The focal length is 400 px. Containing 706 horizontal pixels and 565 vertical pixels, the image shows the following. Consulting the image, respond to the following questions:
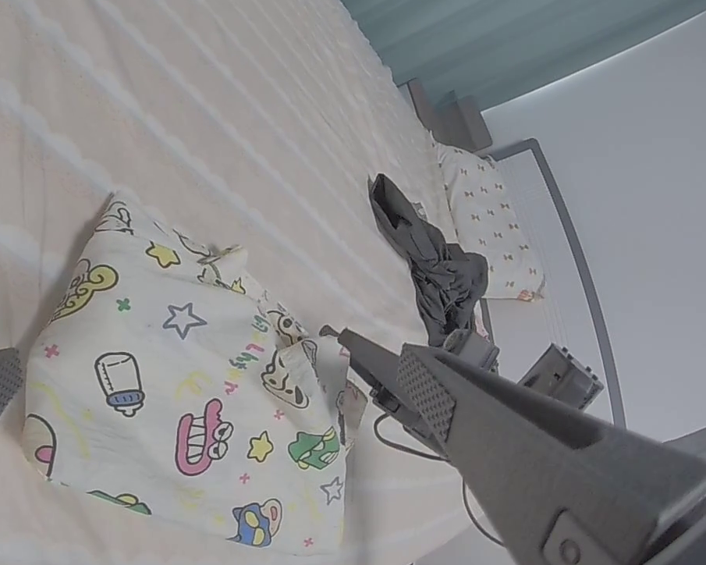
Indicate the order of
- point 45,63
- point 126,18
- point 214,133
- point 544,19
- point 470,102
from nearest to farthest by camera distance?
point 45,63, point 126,18, point 214,133, point 544,19, point 470,102

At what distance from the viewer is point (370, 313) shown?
64.1cm

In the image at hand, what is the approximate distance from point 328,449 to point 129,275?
221mm

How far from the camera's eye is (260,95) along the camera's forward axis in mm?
472

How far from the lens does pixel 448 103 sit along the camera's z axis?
2089mm

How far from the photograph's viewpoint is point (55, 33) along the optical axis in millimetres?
199

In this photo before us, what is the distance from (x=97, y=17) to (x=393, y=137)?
94.2 cm

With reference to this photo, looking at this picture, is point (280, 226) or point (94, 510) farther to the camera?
point (280, 226)

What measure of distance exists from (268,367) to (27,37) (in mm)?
289

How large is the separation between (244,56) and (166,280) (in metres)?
0.374

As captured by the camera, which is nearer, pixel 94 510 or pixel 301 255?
pixel 94 510

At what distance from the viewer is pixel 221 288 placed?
0.255m

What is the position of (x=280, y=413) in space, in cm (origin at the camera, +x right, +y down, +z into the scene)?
(-4.7, 9.5, 29.7)

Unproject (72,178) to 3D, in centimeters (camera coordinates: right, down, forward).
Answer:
(-17.6, -5.9, 21.1)

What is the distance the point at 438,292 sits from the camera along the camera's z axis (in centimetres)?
89.2

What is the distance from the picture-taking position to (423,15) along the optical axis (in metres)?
1.518

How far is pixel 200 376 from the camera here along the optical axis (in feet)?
0.758

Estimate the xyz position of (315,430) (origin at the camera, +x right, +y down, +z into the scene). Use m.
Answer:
(-0.025, 0.118, 0.332)

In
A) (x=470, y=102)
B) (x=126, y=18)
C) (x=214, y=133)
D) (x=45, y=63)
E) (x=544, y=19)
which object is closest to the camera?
(x=45, y=63)

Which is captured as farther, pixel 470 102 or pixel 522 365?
pixel 470 102

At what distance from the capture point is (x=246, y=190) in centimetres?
39.9

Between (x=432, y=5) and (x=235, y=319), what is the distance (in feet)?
5.648

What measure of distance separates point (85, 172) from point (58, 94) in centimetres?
6.2
